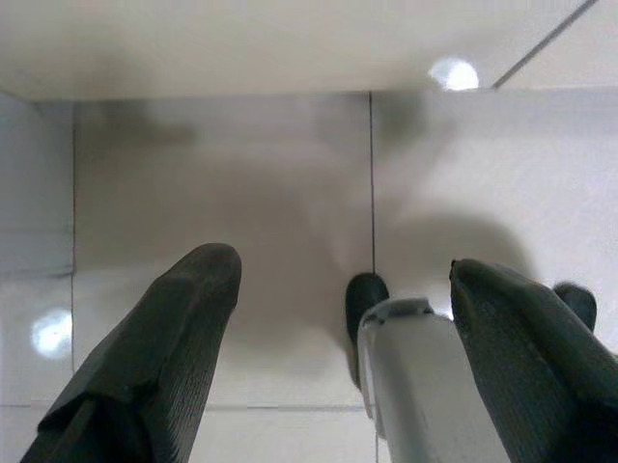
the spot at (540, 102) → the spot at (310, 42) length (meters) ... 0.406
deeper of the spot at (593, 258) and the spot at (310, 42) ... spot at (593, 258)
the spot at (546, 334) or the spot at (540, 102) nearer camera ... spot at (546, 334)
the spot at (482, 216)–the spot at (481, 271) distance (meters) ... 0.578
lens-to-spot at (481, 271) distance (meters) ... 0.089
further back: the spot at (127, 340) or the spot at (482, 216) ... spot at (482, 216)
